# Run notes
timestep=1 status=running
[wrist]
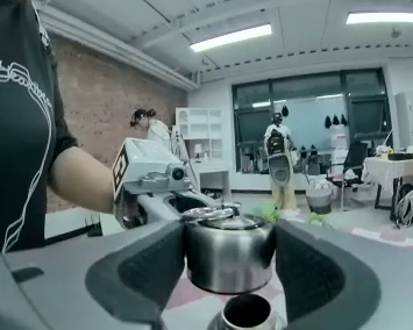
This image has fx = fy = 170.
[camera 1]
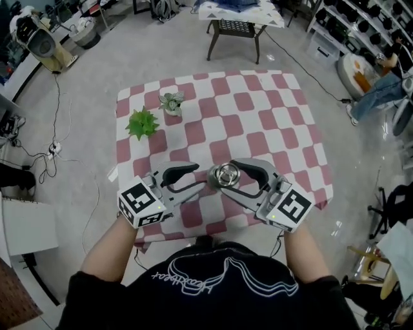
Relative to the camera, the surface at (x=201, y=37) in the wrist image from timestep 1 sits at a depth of 240 cm.
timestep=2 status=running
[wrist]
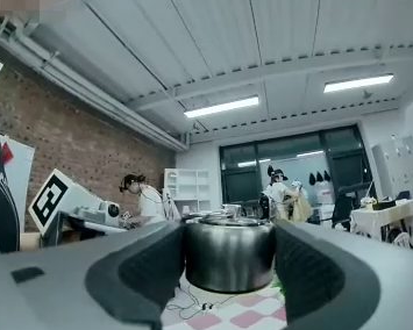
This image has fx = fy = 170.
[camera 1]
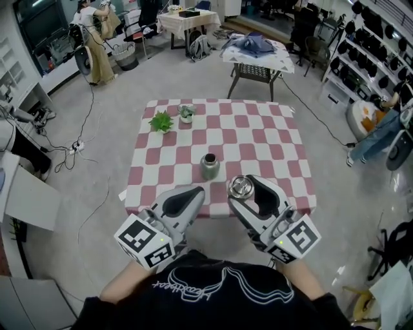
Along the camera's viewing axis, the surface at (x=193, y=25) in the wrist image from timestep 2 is 148 cm out.
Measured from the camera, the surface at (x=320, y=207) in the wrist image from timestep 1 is 216 cm away.
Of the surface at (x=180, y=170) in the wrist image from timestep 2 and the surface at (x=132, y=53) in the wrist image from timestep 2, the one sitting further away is the surface at (x=180, y=170) in the wrist image from timestep 2.
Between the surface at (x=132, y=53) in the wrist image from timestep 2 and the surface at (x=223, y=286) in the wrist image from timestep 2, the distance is 242 cm.
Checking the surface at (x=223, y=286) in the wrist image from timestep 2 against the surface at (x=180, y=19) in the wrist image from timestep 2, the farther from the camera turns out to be the surface at (x=180, y=19) in the wrist image from timestep 2.
